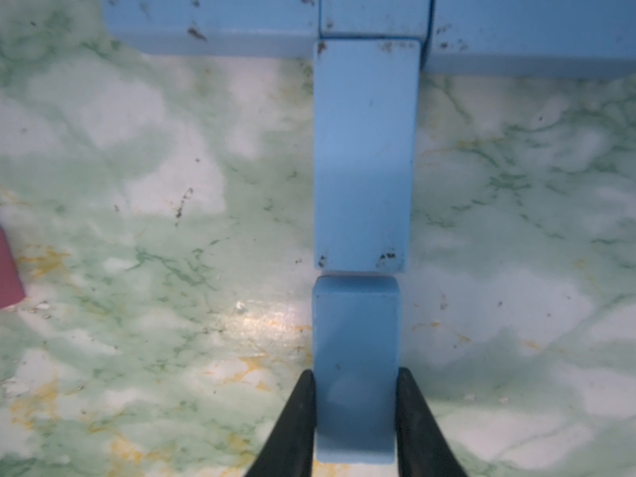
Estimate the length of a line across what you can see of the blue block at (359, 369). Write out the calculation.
Physical span ≈ 2.6 cm
Edge pixels: (313, 369), (398, 370)
Span in pixels = √((398 - 313)² + (370 - 369)²) = 85 px
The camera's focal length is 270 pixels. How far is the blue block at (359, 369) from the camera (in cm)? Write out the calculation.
Depth = focal length · physical span / span in pixels = 270 · 2.6 / 85 = 8.3 cm
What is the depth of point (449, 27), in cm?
7.1
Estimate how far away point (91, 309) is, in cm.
10.7
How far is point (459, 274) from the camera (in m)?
0.097
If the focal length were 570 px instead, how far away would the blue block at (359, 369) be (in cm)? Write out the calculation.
Depth = focal length · physical span / span in pixels = 570 · 2.6 / 85 = 17.4 cm
